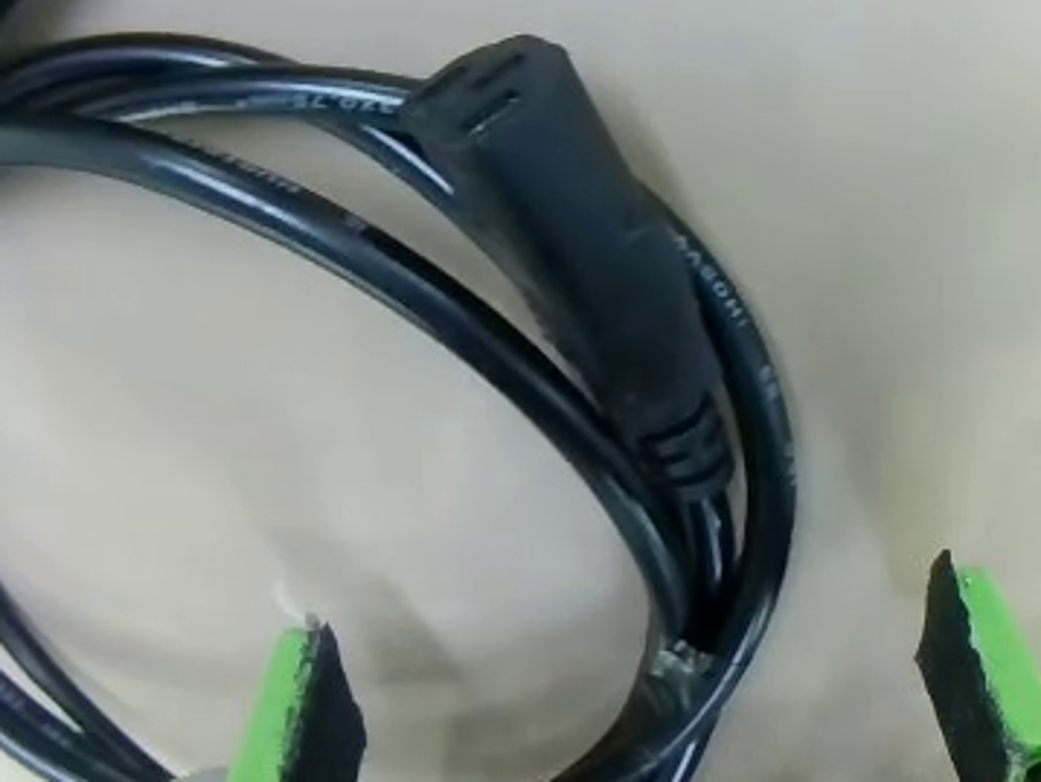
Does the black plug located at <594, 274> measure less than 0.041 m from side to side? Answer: Yes.
